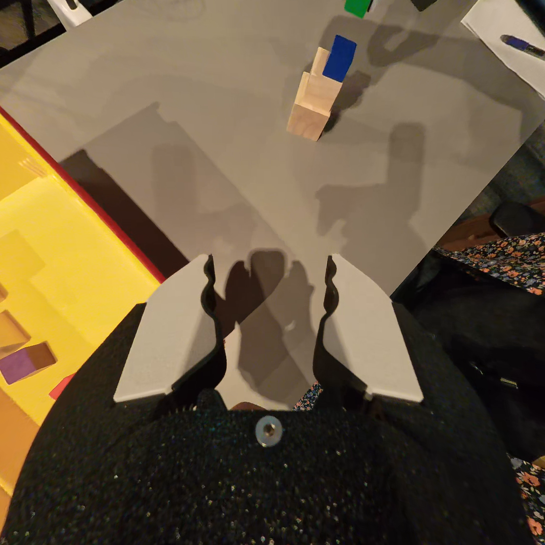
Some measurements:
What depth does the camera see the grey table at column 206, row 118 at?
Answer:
The distance between the lens and the grey table at column 206, row 118 is 0.330 metres.
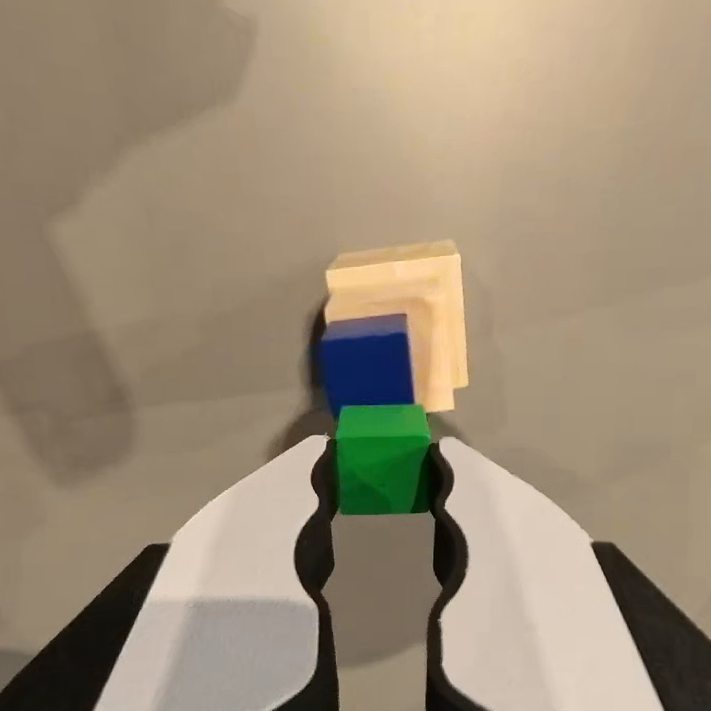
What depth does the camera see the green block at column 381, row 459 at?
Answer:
The distance between the lens and the green block at column 381, row 459 is 0.124 metres.
